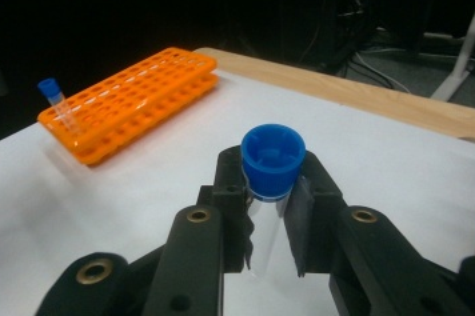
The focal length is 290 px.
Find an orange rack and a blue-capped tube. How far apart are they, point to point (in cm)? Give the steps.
Orange rack: pixel (132, 100), depth: about 38.8 cm
Blue-capped tube: pixel (271, 190), depth: about 8.6 cm
Difference across the image: about 17.0 cm
Depth difference = 38.8 - 8.6 = 30.2 cm
Distance = sqrt(difference across the image^2 + depth difference^2) = sqrt(17.0^2 + 30.2^2) = 34.7 cm
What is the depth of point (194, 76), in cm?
42.0
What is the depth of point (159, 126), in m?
0.42
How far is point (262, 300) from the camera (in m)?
0.22
